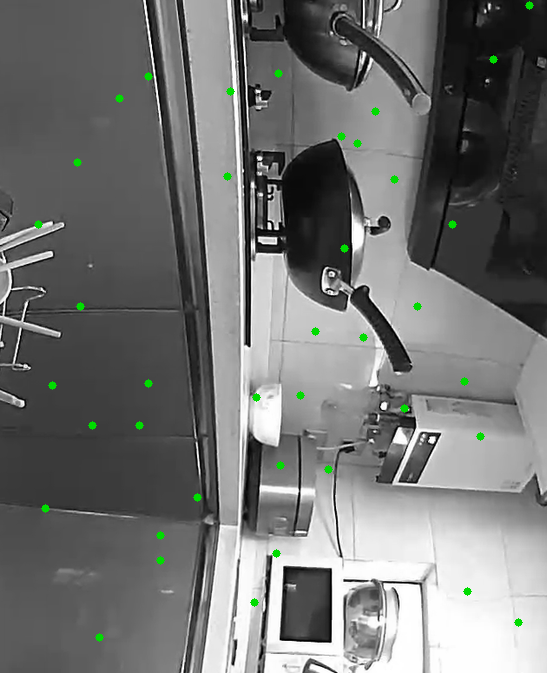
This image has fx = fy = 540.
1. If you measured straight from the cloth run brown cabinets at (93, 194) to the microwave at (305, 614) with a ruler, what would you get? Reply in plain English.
The cloth run brown cabinets at (93, 194) and the microwave at (305, 614) are 137.4 centimeters apart.
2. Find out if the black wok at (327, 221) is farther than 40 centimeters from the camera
Yes
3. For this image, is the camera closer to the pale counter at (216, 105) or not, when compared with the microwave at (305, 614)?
Yes
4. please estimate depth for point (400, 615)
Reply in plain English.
Measured from the camera, point (400, 615) is 155.5 centimeters away.
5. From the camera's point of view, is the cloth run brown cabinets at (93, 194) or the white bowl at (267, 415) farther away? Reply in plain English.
Ranking the white bowl at (267, 415) and the cloth run brown cabinets at (93, 194) by depth, the farther comes out as the white bowl.
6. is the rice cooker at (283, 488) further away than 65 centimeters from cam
Yes
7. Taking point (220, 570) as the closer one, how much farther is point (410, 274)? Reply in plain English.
Behind point (220, 570), at a greater camera distance, sits point (410, 274), by 32.8 centimeters.
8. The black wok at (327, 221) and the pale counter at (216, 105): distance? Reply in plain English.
The distance separating the black wok at (327, 221) and the pale counter at (216, 105) is roughly 36.7 centimeters.
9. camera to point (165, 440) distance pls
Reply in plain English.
Point (165, 440) has a depth from the camera of 93.7 centimeters.
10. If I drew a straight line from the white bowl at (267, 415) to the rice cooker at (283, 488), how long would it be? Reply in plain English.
A string stretched from the white bowl at (267, 415) to the rice cooker at (283, 488) would measure 23.6 centimeters.
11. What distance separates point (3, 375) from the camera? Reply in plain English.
Point (3, 375) is at a depth of 82.0 centimeters.
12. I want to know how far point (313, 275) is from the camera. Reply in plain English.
From where the picture was taken, point (313, 275) is about 91.5 centimeters away.
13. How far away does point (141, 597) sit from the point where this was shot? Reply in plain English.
The z-distance from the camera to point (141, 597) is 98.8 centimeters.
